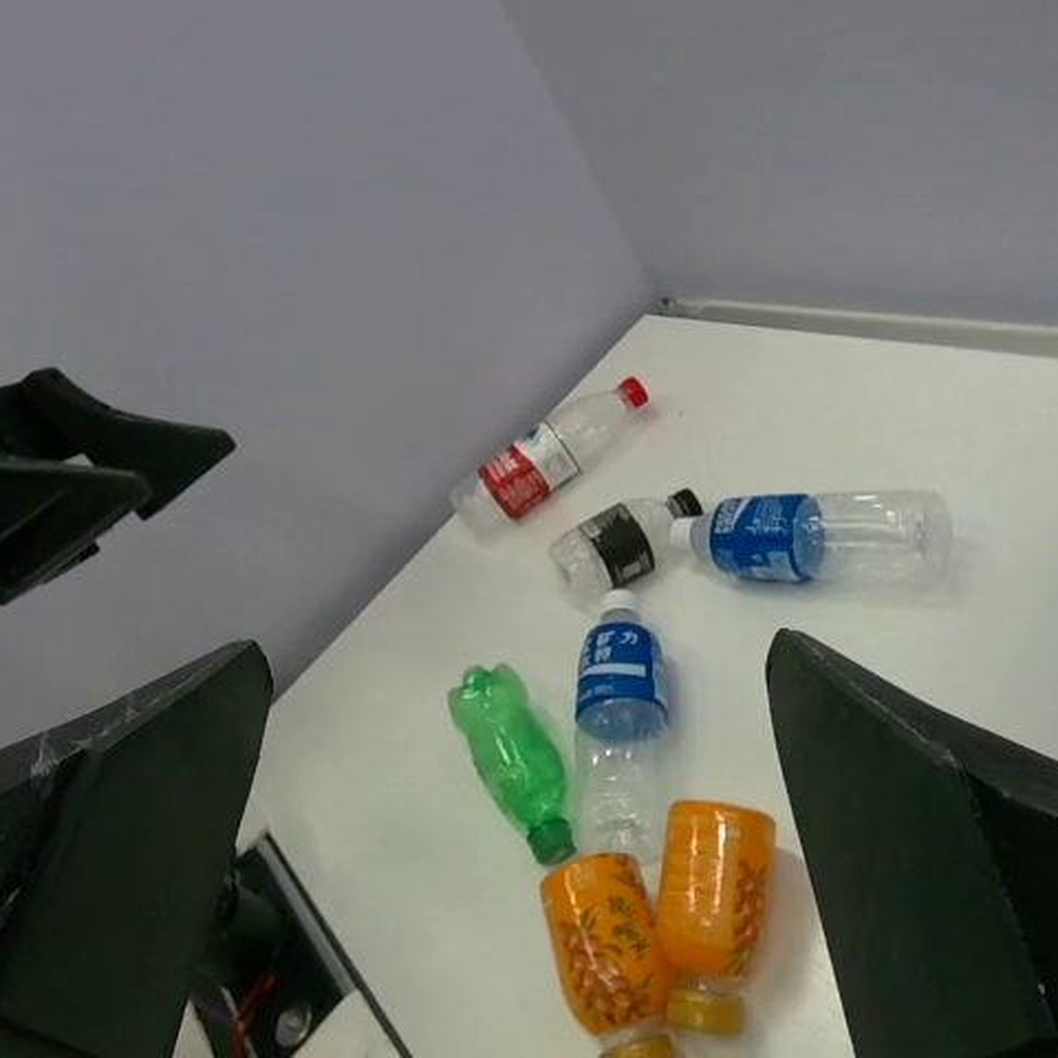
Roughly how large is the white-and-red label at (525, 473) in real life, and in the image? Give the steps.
Physical span ≈ 8.7 cm
Edges: (493, 498), (563, 445)
Apparent span = √((563 - 493)² + (498 - 445)²) = 88 px
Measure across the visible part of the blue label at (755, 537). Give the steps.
Physical span ≈ 7.5 cm
Edges: (710, 537), (812, 537)
Apparent span = 812 - 710 = 102 px
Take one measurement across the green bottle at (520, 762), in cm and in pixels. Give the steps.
Physical span ≈ 5.7 cm
Edges: (483, 782), (553, 745)
Apparent span = √((553 - 483)² + (782 - 745)²) = 79 px
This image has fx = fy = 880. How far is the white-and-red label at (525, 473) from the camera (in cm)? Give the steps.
Distance = focal length × physical span / apparent span = 880 × 8.7 / 88 = 87.0 cm
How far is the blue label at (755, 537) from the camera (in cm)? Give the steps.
Distance = focal length × physical span / apparent span = 880 × 7.5 / 102 = 64.7 cm
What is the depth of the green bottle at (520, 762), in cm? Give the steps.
Distance = focal length × physical span / apparent span = 880 × 5.7 / 79 = 63.5 cm
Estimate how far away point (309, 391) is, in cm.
87.3
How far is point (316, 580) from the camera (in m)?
0.93
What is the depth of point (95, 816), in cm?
9.2
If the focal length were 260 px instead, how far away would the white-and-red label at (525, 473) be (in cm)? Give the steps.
Distance = focal length × physical span / apparent span = 260 × 8.7 / 88 = 25.7 cm
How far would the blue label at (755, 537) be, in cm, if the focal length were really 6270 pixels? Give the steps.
Distance = focal length × physical span / apparent span = 6270 × 7.5 / 102 = 461.0 cm
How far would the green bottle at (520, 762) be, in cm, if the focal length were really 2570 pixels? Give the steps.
Distance = focal length × physical span / apparent span = 2570 × 5.7 / 79 = 185.4 cm
